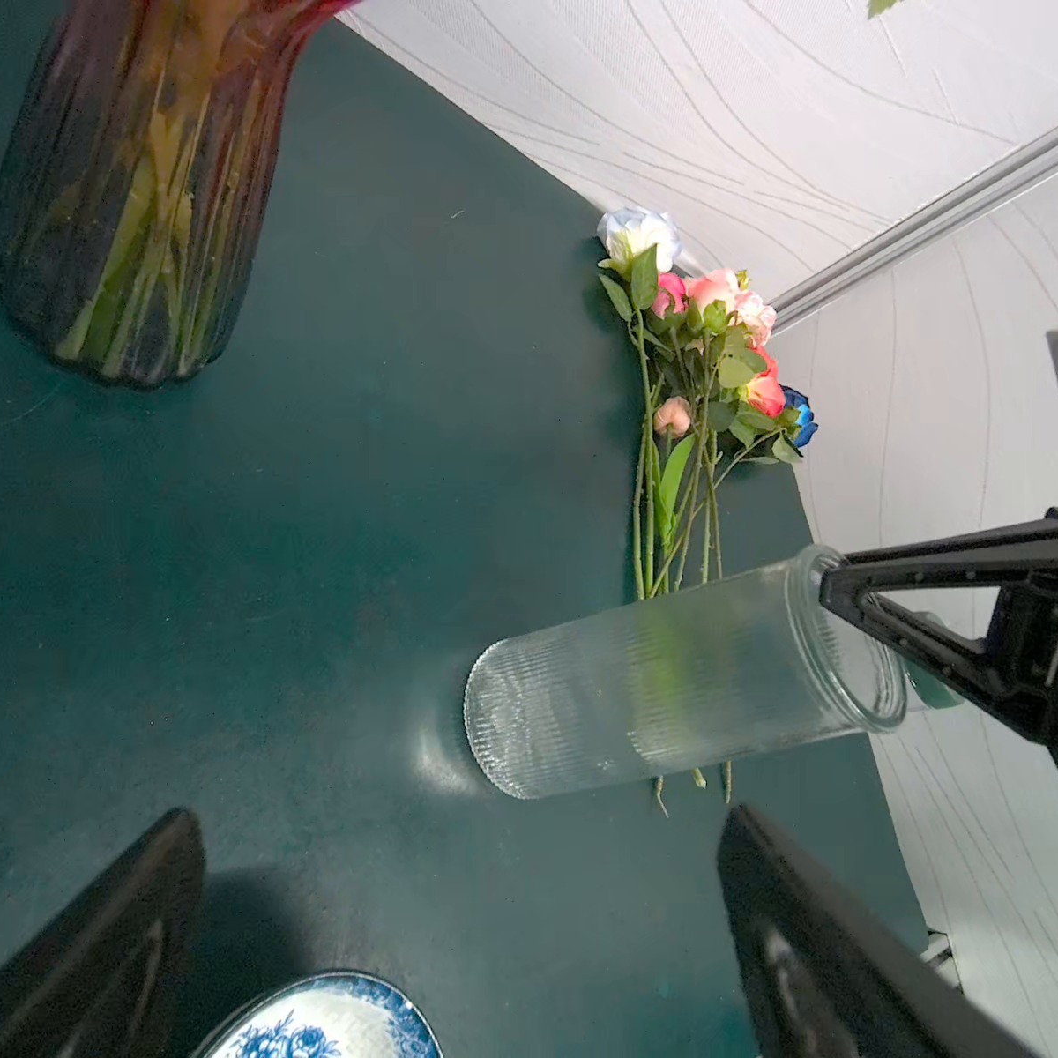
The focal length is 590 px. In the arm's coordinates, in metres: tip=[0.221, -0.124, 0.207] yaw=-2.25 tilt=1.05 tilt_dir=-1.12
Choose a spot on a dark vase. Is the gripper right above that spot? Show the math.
Dark vase: pixel (125, 214)
Going straight down, the gripper lands at: (167, 821)
Gap right in the picture: about -0.071 m
Gap up in the picture: about 0.190 m
Picture right, in the arm's axes = (cos(yaw), sin(yaw)) = (cos(-2.25), sin(-2.25)) = (-0.628, -0.778)
Picture up, in the arm's axes = (-sin(yaw), cos(yaw)) = (0.778, -0.628)
Move = gap right * picture right + gap up * picture up = -0.071 * (-0.628, -0.778) + 0.190 * (0.778, -0.628) = (0.192, -0.064) m
Target = tip + move = (0.221, -0.124) + (0.192, -0.064) = (0.413, -0.188) m
Distance to move = sqrt(0.192^2 + (-0.064)^2) = 0.202 m
Lined up (within 0.02 m)? 0.202 >= 0.02, so no
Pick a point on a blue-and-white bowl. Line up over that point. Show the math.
Blue-and-white bowl: pixel (331, 1016)
Going straight down, the gripper lands at: (167, 821)
Gap right in the picture: about 0.064 m
Gap up in the picture: about -0.064 m
Picture right, in the arm's axes = (cos(yaw), sin(yaw)) = (cos(-2.25), sin(-2.25)) = (-0.628, -0.778)
Picture up, in the arm's axes = (-sin(yaw), cos(yaw)) = (0.778, -0.628)
Move = gap right * picture right + gap up * picture up = 0.064 * (-0.628, -0.778) + (-0.064) * (0.778, -0.628) = (-0.090, -0.010) m
Target = tip + move = (0.221, -0.124) + (-0.090, -0.010) = (0.131, -0.134) m
Distance to move = sqrt((-0.090)^2 + (-0.010)^2) = 0.091 m
Lined up to begin with (within 0.02 m)? 0.091 >= 0.02, so no
